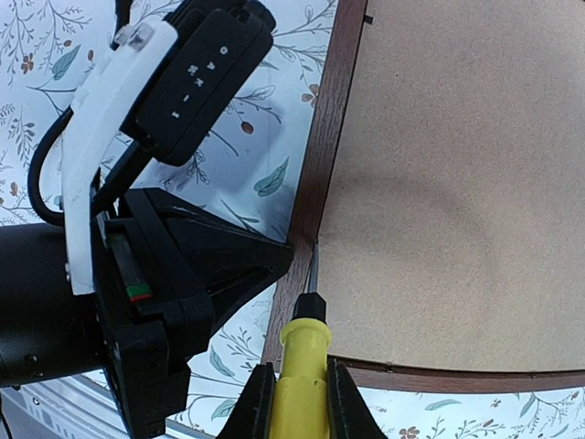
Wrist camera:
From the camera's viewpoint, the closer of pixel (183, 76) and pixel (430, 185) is pixel (183, 76).
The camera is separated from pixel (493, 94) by 6.0 inches.
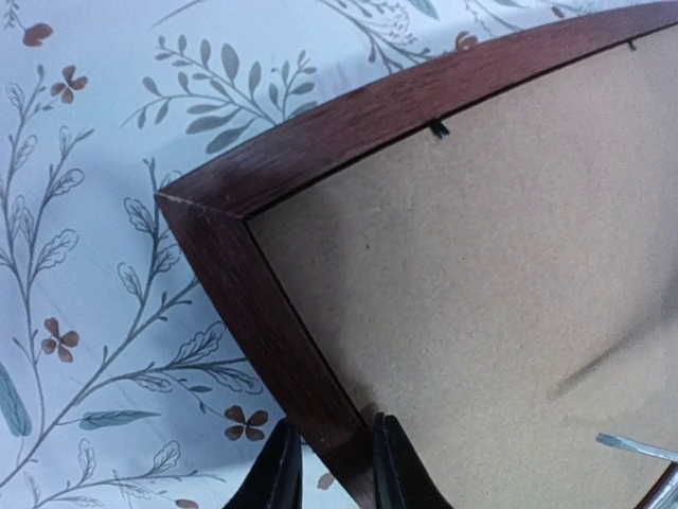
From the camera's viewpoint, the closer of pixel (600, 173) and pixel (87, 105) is pixel (87, 105).
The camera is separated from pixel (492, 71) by 3.5 inches.
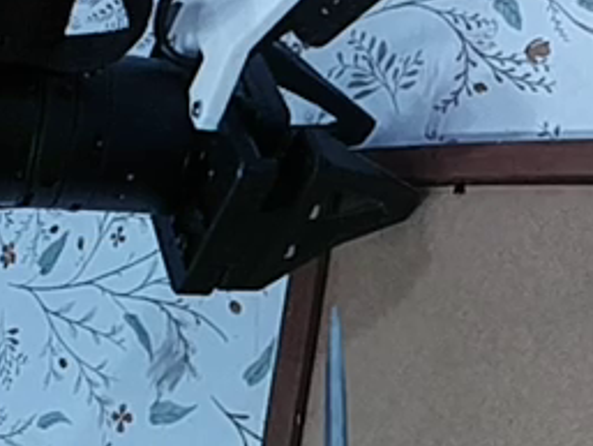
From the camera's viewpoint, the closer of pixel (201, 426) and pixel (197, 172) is pixel (197, 172).
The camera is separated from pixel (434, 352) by 12.0 inches.
